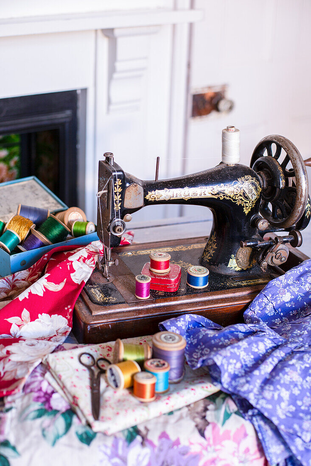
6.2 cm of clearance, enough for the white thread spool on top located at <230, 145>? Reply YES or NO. YES
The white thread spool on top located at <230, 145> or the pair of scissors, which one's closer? The pair of scissors
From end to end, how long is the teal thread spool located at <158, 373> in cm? About 4.5 cm
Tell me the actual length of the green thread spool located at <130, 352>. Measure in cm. About 4.9 cm
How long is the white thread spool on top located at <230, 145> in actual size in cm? About 5.8 cm
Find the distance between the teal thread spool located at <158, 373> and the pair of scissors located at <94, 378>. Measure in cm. About 8.5 cm
